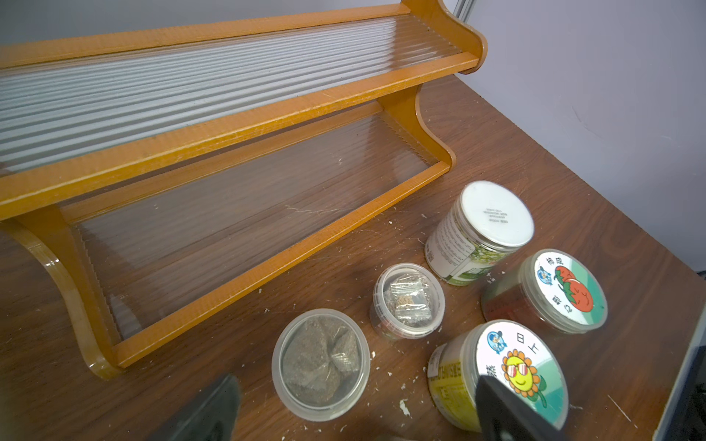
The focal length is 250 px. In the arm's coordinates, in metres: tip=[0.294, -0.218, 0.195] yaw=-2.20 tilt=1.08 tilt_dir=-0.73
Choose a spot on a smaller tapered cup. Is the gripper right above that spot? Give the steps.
Smaller tapered cup: pixel (406, 302)
Spot straight below the gripper: (326, 400)
Error right in the picture ≈ 0.073 m
Error up in the picture ≈ 0.077 m
Picture right, in the arm's axes = (cos(yaw), sin(yaw)) = (cos(-2.20), sin(-2.20)) = (-0.589, -0.808)
Picture up, in the arm's axes = (-sin(yaw), cos(yaw)) = (0.808, -0.589)
Move = error right × picture right + error up × picture up = 0.073 × (-0.589, -0.808) + 0.077 × (0.808, -0.589) = (0.019, -0.104) m
Goal = tip + move = (0.294, -0.218) + (0.019, -0.104) = (0.313, -0.322) m
Length of the move = √(0.019² + (-0.104)²) = 0.106 m
Lined up (within 0.02 m)? 0.106 ≥ 0.02, so no
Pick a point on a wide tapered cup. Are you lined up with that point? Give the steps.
Wide tapered cup: pixel (321, 362)
Spot straight below the gripper: (326, 400)
Error right in the picture ≈ -0.005 m
Error up in the picture ≈ 0.024 m
Picture right, in the arm's axes = (cos(yaw), sin(yaw)) = (cos(-2.20), sin(-2.20)) = (-0.589, -0.808)
Picture up, in the arm's axes = (-sin(yaw), cos(yaw)) = (0.808, -0.589)
Move = error right × picture right + error up × picture up = -0.005 × (-0.589, -0.808) + 0.024 × (0.808, -0.589) = (0.022, -0.010) m
Goal = tip + move = (0.294, -0.218) + (0.022, -0.010) = (0.316, -0.228) m
Length of the move = √(0.022² + (-0.010)²) = 0.024 m
Lined up (within 0.02 m)? 0.024 ≥ 0.02, so no
